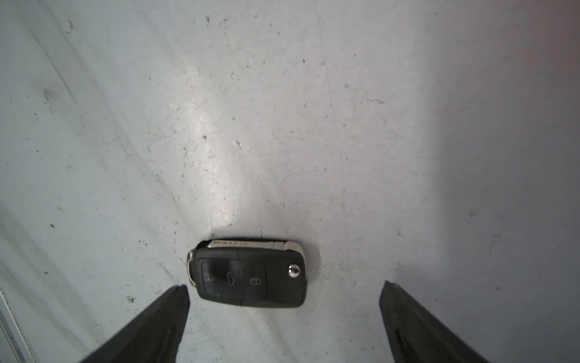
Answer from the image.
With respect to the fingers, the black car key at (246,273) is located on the left.
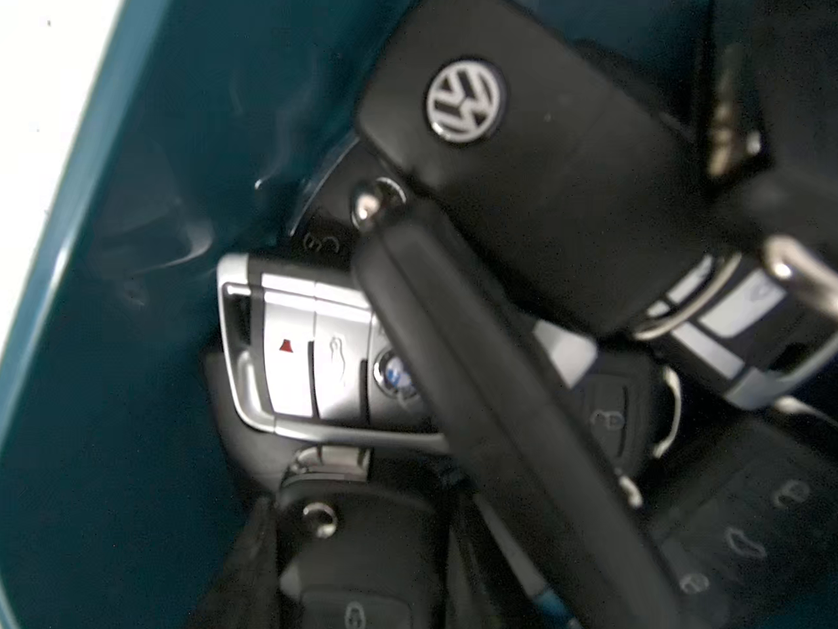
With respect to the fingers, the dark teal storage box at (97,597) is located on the left.
